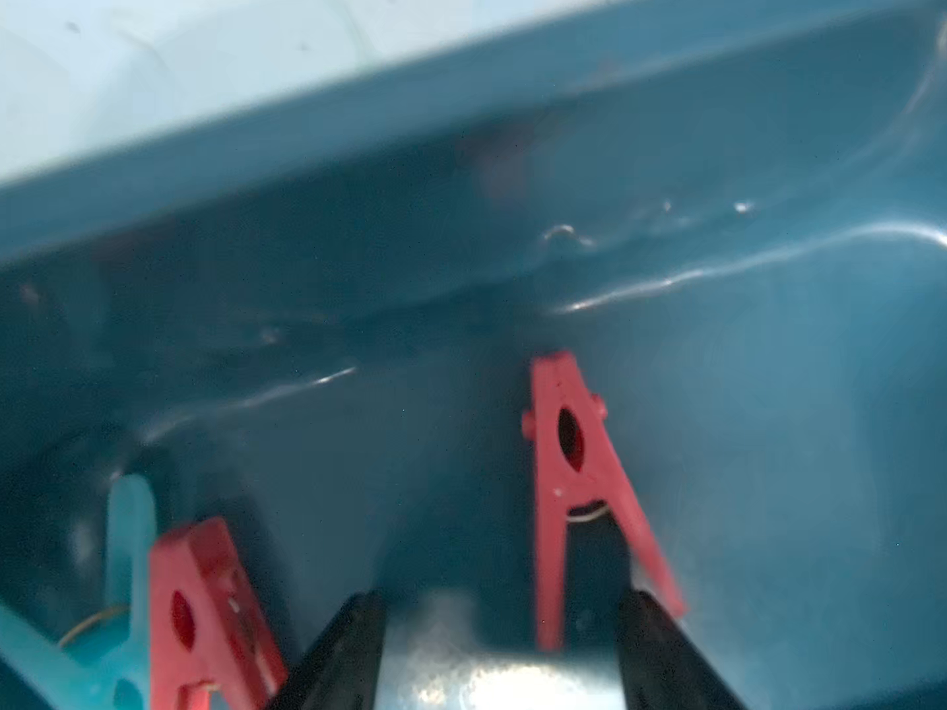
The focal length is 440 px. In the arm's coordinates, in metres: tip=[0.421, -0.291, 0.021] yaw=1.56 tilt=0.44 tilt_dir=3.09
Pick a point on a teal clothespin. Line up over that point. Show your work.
Teal clothespin: pixel (92, 680)
Spot straight below the gripper: (500, 591)
Error right in the picture ≈ -0.076 m
Error up in the picture ≈ -0.007 m
Picture right, in the arm's axes = (cos(yaw), sin(yaw)) = (cos(1.56), sin(1.56)) = (0.011, 1.000)
Picture up, in the arm's axes = (-sin(yaw), cos(yaw)) = (-1.000, 0.011)
Move = error right × picture right + error up × picture up = -0.076 × (0.011, 1.000) + (-0.007) × (-1.000, 0.011) = (0.006, -0.076) m
Goal = tip + move = (0.421, -0.291) + (0.006, -0.076) = (0.427, -0.367) m
Distance to move = √(0.006² + (-0.076)²) = 0.076 m
Lined up already (within 0.02 m)? 0.076 ≥ 0.02, so no
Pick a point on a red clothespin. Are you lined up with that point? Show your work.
Red clothespin: pixel (211, 650)
Spot straight below the gripper: (500, 591)
Error right in the picture ≈ -0.054 m
Error up in the picture ≈ -0.003 m
Picture right, in the arm's axes = (cos(yaw), sin(yaw)) = (cos(1.56), sin(1.56)) = (0.011, 1.000)
Picture up, in the arm's axes = (-sin(yaw), cos(yaw)) = (-1.000, 0.011)
Move = error right × picture right + error up × picture up = -0.054 × (0.011, 1.000) + (-0.003) × (-1.000, 0.011) = (0.002, -0.054) m
Goal = tip + move = (0.421, -0.291) + (0.002, -0.054) = (0.423, -0.345) m
Distance to move = √(0.002² + (-0.054)²) = 0.054 m
Lined up (within 0.02 m)? 0.054 ≥ 0.02, so no
